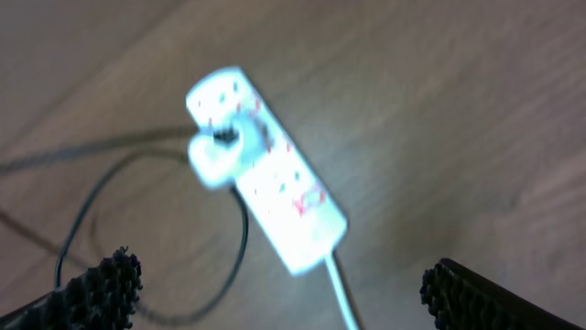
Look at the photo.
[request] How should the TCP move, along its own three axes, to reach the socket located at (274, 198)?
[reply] Left 16 mm; down 72 mm; forward 165 mm
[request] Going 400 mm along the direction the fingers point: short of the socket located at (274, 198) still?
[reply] Nope
